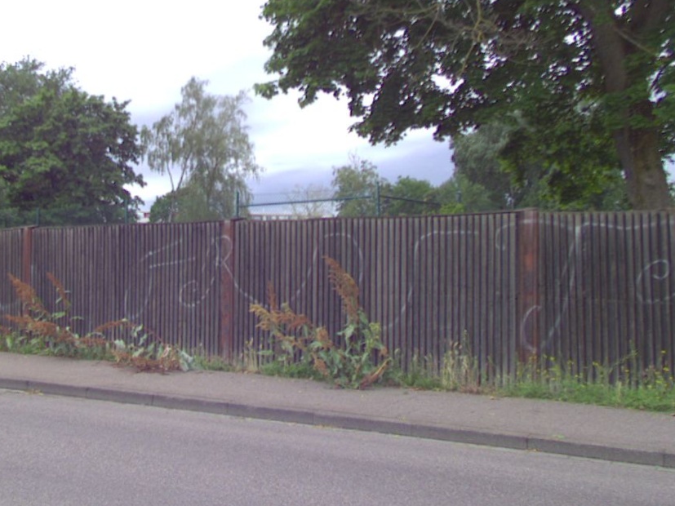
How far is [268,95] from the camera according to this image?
674 inches

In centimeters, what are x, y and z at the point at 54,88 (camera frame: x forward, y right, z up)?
(6673, -2409, 1383)

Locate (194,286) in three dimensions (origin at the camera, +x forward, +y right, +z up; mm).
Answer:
(11766, -2072, -489)

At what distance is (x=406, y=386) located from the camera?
10131 mm

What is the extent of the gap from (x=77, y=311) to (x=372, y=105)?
981cm

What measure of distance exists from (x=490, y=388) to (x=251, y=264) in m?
3.48

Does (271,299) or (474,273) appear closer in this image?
(474,273)

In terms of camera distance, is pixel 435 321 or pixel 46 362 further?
pixel 46 362

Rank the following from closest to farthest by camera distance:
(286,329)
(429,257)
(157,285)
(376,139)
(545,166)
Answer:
(429,257) < (286,329) < (157,285) < (376,139) < (545,166)

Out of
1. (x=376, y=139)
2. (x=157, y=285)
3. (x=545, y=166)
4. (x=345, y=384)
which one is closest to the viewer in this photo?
(x=345, y=384)

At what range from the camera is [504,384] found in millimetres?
10012

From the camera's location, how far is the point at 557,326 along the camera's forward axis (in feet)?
32.4

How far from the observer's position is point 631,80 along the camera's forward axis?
1811 centimetres

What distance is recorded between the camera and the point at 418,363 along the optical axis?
10.3 meters

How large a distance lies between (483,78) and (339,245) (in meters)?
8.01

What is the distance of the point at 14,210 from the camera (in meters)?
61.9

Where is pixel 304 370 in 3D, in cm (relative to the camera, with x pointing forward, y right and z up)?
(1064, -45, -146)

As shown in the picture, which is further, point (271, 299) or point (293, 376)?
point (271, 299)

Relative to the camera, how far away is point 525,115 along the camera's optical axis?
1990 centimetres

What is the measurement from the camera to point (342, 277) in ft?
33.9

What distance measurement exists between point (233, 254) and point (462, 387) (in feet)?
11.6

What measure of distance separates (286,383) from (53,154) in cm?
5747

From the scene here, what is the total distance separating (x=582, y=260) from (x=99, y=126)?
205 feet
